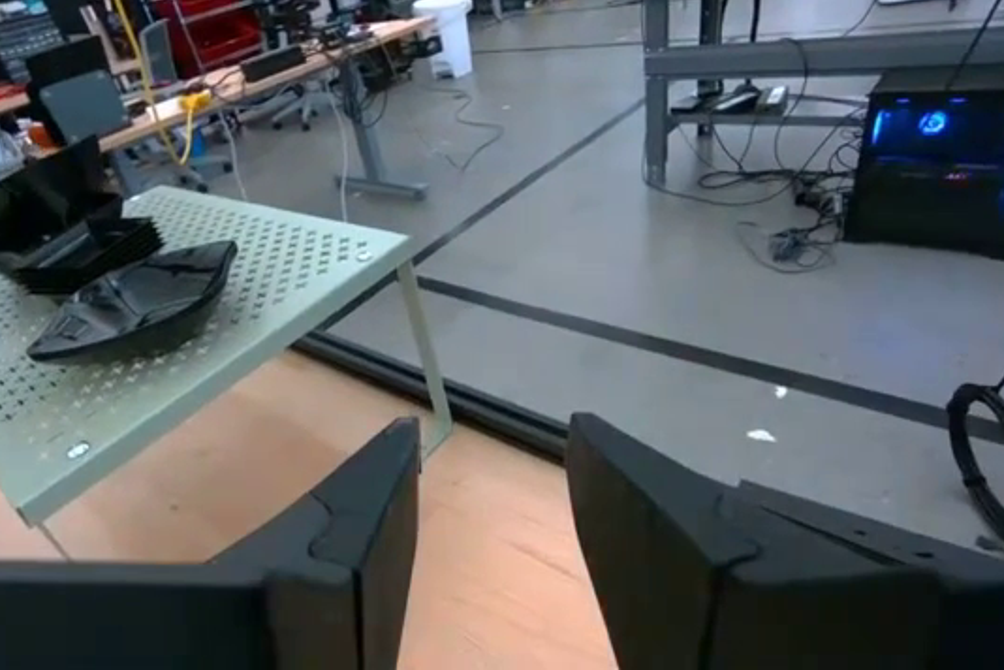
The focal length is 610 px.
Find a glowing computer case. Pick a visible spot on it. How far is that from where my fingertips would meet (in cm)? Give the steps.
Where the fingertips would meet: at (489, 439), depth ≈ 10.9 cm
Glowing computer case: at (950, 132), depth ≈ 172.7 cm
Forward = object depth - fingertip depth = 172.7 - 10.9 = 161.8 cm
Right of the fingertips ≈ 148.0 cm
Down from the fingertips ≈ -60.0 cm
Total distance = √(forward² + right² + down²) = √(161.8² + 148.0² + (-60.0)²) = 227.3 cm
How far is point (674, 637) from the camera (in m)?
0.067
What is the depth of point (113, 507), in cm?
44.4
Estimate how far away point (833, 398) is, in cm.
148.0
